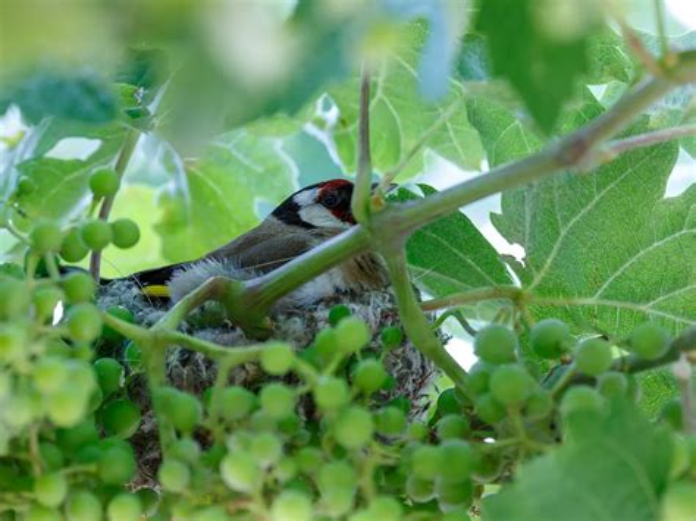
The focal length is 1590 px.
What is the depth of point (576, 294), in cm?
40.9
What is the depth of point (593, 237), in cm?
41.7
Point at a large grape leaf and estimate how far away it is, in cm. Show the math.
Location: (404, 115)
Edges: (331, 88), (480, 146)
Apparent size = sqrt((480 - 331)^2 + (146 - 88)^2) = 160 px
Actual size: about 4.8 cm
Depth = focal length * actual size / apparent size = 1590 * 4.8 / 160 = 47.7 cm
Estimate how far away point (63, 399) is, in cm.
27.7
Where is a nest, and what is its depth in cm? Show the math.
Location: (251, 374)
Edges: (116, 354), (419, 351)
Apparent size = sqrt((419 - 116)^2 + (354 - 351)^2) = 303 px
Actual size: about 9.0 cm
Depth = focal length * actual size / apparent size = 1590 * 9.0 / 303 = 47.2 cm
